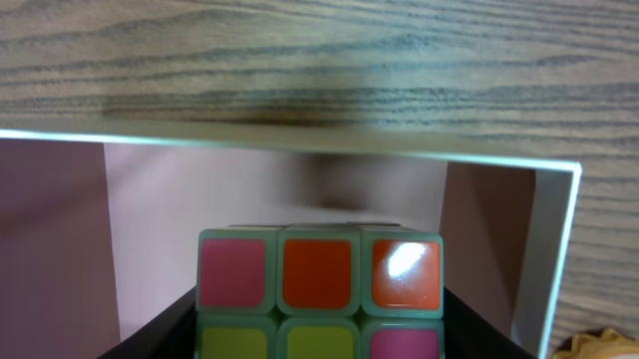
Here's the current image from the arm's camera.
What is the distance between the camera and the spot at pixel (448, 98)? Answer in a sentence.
The spot at pixel (448, 98) is at a depth of 16.0 centimeters.
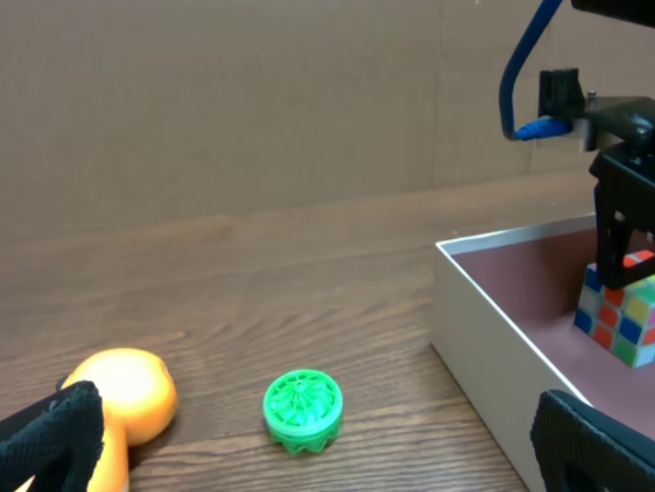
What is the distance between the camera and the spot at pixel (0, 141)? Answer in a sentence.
The spot at pixel (0, 141) is at a depth of 50.9 centimeters.
